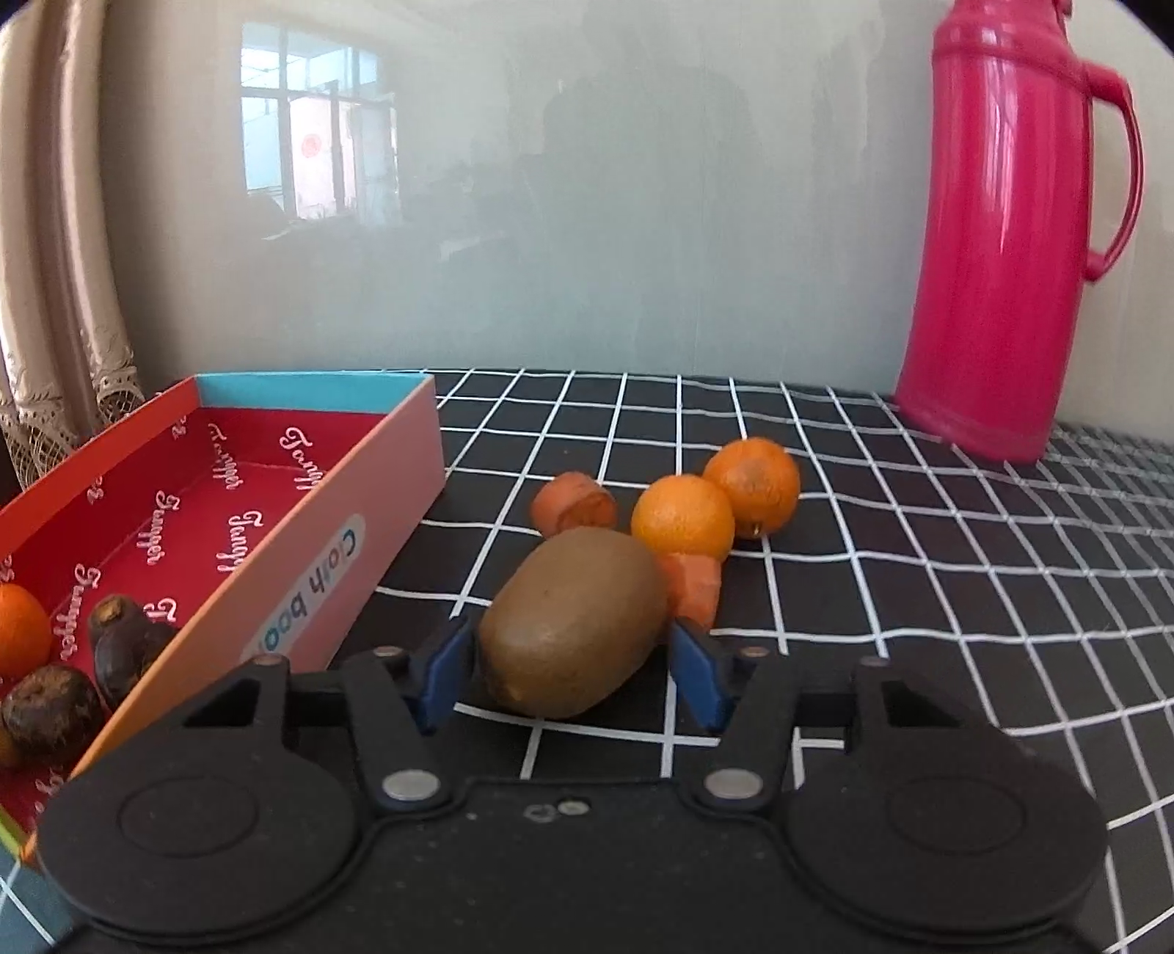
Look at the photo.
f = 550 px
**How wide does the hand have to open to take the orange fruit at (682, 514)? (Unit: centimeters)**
around 3.6 centimetres

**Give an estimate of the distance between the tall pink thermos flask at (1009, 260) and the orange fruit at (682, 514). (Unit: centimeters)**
around 28.4 centimetres

